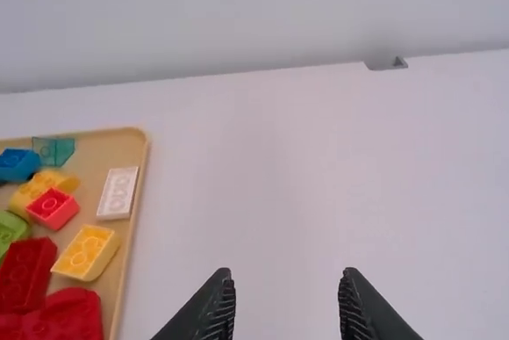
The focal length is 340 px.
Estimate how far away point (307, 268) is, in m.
0.314
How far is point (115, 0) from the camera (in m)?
0.472
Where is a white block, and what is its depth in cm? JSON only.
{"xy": [117, 193], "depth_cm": 36.2}
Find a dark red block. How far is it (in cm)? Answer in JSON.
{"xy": [26, 274], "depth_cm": 28.4}
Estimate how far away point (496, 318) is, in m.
0.282
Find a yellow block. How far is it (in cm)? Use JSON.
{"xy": [86, 252], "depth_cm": 29.8}
